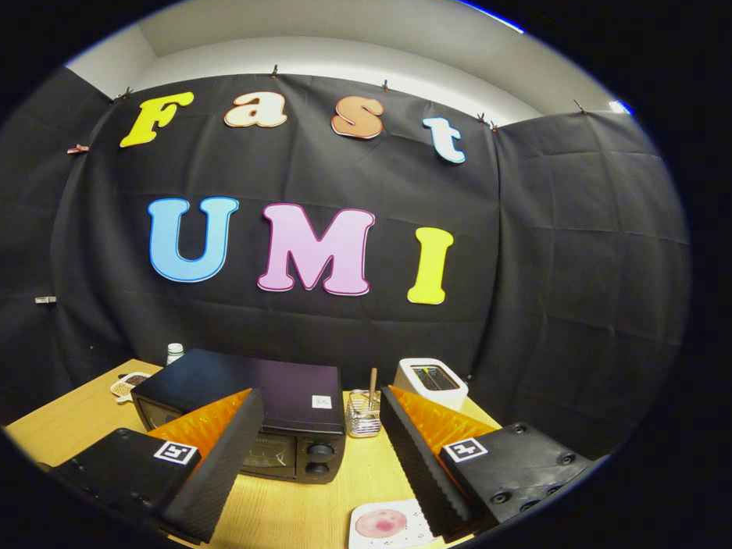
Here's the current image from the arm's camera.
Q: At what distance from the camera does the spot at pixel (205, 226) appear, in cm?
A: about 71.1 cm
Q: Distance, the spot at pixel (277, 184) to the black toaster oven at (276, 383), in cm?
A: about 71.1 cm
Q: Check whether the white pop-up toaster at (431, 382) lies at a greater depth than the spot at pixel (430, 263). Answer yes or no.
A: no
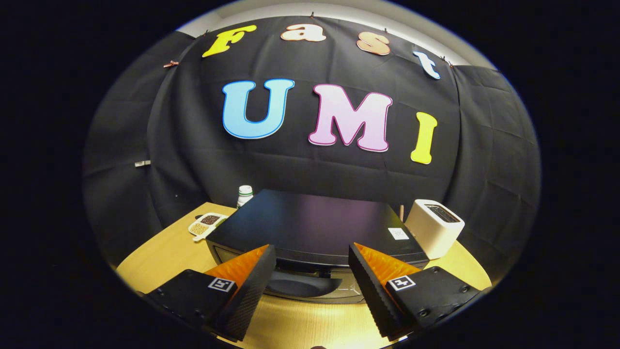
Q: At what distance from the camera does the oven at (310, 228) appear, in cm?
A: about 24.1 cm
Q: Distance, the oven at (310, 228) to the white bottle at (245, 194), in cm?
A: about 26.3 cm
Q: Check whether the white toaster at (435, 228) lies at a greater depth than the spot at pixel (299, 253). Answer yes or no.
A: yes
